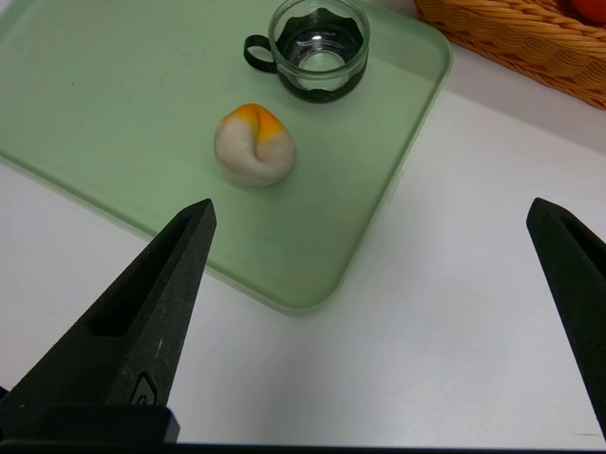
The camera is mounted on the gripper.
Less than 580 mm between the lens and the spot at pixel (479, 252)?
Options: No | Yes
Yes
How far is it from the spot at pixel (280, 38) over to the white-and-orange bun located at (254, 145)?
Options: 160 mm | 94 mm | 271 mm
94 mm
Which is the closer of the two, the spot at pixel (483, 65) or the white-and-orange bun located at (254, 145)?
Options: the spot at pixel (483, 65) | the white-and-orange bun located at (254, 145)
the white-and-orange bun located at (254, 145)
